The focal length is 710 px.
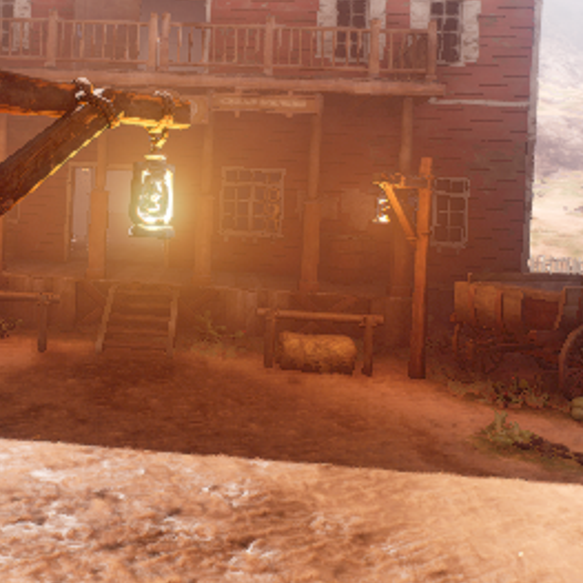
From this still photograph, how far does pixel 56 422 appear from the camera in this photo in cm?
787

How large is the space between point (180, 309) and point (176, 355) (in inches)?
66.7

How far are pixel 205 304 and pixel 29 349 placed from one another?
3.53 metres

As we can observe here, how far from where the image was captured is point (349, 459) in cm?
780

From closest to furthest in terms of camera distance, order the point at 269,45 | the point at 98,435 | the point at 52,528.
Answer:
the point at 52,528 < the point at 98,435 < the point at 269,45

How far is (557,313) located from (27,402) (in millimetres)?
7308

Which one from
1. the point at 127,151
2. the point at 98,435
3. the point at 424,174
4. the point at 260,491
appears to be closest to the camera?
the point at 260,491

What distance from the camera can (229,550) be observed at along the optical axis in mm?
5549

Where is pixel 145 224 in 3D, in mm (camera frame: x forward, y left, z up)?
(3465, 740, 341)

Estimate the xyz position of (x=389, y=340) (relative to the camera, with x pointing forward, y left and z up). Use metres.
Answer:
(13.75, -1.64, -0.78)

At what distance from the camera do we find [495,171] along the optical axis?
649 inches

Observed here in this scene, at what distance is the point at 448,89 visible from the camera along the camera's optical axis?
16.1 m

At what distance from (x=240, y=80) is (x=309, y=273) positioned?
376 cm

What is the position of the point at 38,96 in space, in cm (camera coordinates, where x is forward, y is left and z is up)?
(292, 112, 87)

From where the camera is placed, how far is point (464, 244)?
1650cm

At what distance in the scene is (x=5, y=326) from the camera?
12123 mm

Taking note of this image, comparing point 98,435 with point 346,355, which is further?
point 346,355

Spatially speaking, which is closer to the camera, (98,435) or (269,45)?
(98,435)

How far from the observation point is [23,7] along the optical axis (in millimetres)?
14746

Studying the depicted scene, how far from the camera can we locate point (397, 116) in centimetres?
1607

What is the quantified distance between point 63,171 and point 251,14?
5.58 metres

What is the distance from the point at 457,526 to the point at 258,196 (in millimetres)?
20926
